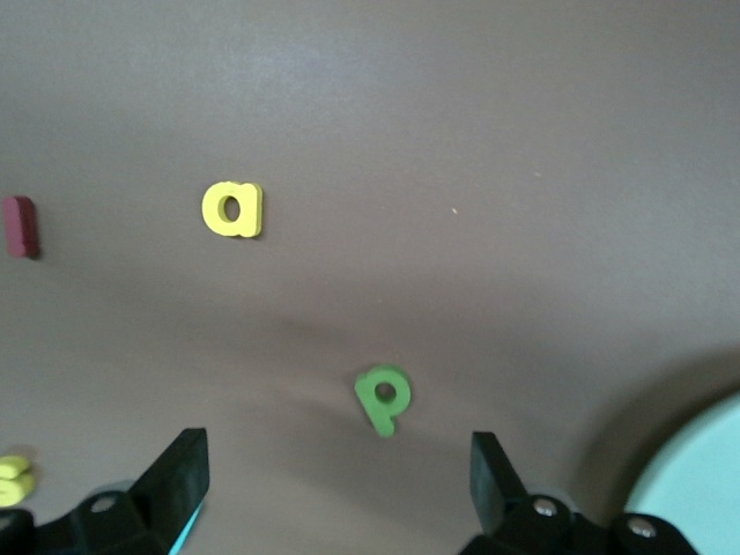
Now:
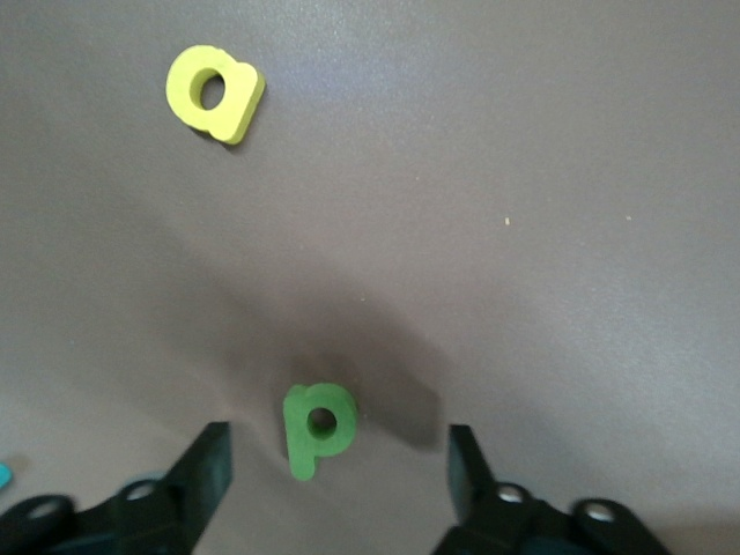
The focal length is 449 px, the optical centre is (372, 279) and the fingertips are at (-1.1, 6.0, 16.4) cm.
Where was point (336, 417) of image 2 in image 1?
[393, 386]
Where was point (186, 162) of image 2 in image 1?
[231, 257]
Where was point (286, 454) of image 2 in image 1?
[369, 422]
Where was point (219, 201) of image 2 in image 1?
[261, 274]
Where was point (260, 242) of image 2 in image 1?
[297, 289]
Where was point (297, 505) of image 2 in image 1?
[392, 456]
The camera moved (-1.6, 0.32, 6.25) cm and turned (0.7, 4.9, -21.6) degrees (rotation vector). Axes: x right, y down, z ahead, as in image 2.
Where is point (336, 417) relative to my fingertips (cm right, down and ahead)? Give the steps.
Match in image 1: (393, 386)
Lens distortion: small
Without the rotation = (393, 386) rotated by (-0.7, -4.9, 21.6) degrees = (313, 385)
Shift in y = 385 - 417 = -32 px
Pixels from centre = 385 - 279 = 106 px
Depth = (focal length · move down - pixels from centre · move ahead) / shift = (449 · 0.32 - 106 · 6.25) / (-32) = (143.68 - 662.5) / (-32) = -518.82 / (-32) = 16.2 cm
Right of the camera = (x - centre x) · depth / focal length = (336 - 372) · 16.2 / 449 = -1.3 cm
Down from the camera = (y - centre y) · depth / focal length = (417 - 279) · 16.2 / 449 = 5.0 cm
Offset = (right, down, depth) - fingertips = (-1.3, 5.0, 16.2) - (-1.1, 6.0, 16.4) = (-0.2, -1.0, -0.2) cm
Would the fingertips close on that exact spot? yes
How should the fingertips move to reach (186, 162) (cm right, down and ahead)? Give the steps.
Match in image 1: (231, 257)
Lens distortion: small
Without the rotation = (231, 257) rotated by (-0.7, -4.9, 21.6) degrees = (206, 203)
Shift in y = 203 - 162 = 41 px
Pixels from centre = 203 - 279 = -76 px
Depth = (focal length · move down - pixels from centre · move ahead) / shift = (449 · 0.32 - (-76) · 6.25) / 41 = (143.68 - (-475)) / 41 = 618.68 / 41 = 15.1 cm
Right of the camera = (x - centre x) · depth / focal length = (186 - 372) · 15.1 / 449 = -6.3 cm
Down from the camera = (y - centre y) · depth / focal length = (162 - 279) · 15.1 / 449 = -3.9 cm
Offset = (right, down, depth) - fingertips = (-6.3, -3.9, 15.1) - (-1.1, 6.0, 16.4) = (-5.2, -9.9, -1.3) cm
Would the fingertips close on that exact spot? no
